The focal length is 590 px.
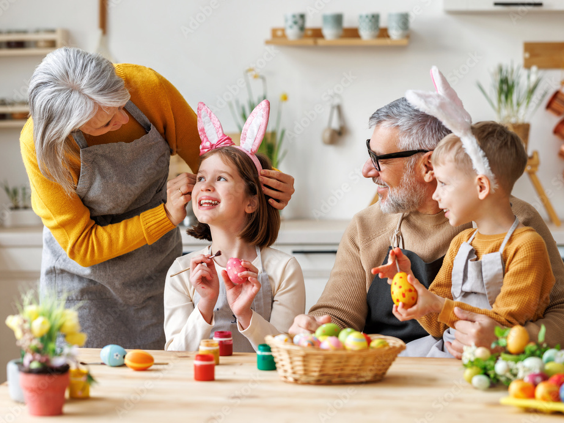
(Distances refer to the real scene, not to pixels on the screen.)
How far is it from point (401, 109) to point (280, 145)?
5.79 ft

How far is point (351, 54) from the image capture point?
3311 mm

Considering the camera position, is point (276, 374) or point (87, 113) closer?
point (276, 374)

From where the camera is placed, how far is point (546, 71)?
10.6 ft

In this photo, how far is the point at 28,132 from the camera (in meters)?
1.62

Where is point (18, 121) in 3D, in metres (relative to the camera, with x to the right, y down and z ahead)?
(-1.49, -0.51, 3.32)

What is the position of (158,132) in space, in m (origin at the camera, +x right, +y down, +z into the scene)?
(-0.38, -0.24, 1.78)

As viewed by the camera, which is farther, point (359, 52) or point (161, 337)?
point (359, 52)

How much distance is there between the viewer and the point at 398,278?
119 cm

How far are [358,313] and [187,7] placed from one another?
238cm

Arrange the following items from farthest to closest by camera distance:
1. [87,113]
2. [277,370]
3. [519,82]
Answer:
[519,82] → [87,113] → [277,370]

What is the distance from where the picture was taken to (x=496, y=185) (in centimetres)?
128

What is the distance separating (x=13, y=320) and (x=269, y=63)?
2653 mm

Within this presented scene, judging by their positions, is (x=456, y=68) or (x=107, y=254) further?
(x=456, y=68)

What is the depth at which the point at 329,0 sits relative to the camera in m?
3.27

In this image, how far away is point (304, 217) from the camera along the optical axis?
11.2 ft

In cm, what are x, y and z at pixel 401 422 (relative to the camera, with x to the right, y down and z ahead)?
(19, 33, 93)

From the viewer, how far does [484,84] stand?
10.7 ft

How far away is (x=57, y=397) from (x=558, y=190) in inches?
119

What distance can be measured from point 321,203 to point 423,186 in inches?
72.9

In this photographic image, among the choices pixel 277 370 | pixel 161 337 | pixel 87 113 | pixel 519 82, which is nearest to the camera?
pixel 277 370

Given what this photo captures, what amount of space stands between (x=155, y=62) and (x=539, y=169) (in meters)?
2.26

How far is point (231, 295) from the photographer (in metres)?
1.40
